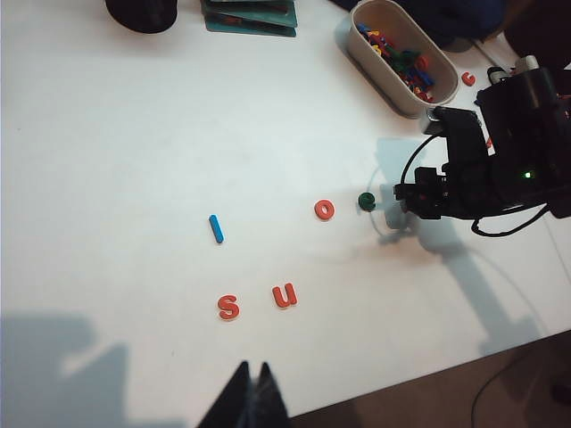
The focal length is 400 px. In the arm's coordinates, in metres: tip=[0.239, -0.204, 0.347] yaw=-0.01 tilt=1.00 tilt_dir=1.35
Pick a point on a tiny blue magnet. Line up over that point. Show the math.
Tiny blue magnet: at (212, 218)
Where the gripper would land: (168, 404)
Error right in the picture ≈ 0.017 m
Error up in the picture ≈ 0.182 m
Picture right, in the arm's axes = (cos(yaw), sin(yaw)) = (cos(-0.01), sin(-0.01)) = (1.000, -0.010)
Picture up, in the arm's axes = (-sin(yaw), cos(yaw)) = (0.010, 1.000)
Move = error right × picture right + error up × picture up = 0.017 × (1.000, -0.010) + 0.182 × (0.010, 1.000) = (0.019, 0.182) m
New position = tip + move = (0.239, -0.204) + (0.019, 0.182) = (0.258, -0.022) m
Length of the move = √(0.019² + 0.182²) = 0.183 m
Lined up before moving (within 0.02 m)? 0.183 ≥ 0.02, so no
